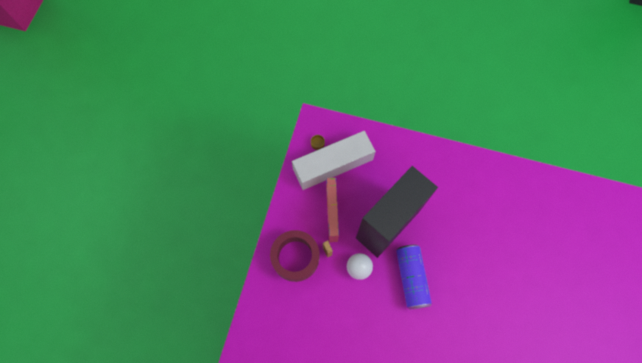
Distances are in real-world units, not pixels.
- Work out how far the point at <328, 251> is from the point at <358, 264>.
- About 6.9 centimeters
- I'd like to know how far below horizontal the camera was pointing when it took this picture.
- About 71°
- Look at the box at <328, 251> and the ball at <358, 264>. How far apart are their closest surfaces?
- About 3.8 centimeters
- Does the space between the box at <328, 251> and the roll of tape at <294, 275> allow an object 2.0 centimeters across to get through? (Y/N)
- N
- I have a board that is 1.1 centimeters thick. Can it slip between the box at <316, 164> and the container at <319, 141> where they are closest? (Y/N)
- Y
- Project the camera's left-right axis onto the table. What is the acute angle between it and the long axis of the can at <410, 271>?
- About 82°
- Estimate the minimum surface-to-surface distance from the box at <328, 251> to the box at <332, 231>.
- About 0.9 centimeters
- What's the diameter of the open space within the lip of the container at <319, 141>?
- About 3.2 centimeters
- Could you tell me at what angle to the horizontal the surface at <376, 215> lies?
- About 0°
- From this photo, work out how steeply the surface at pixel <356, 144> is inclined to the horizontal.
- About 0°
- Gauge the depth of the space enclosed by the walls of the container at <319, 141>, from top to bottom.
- About 1.3 centimeters
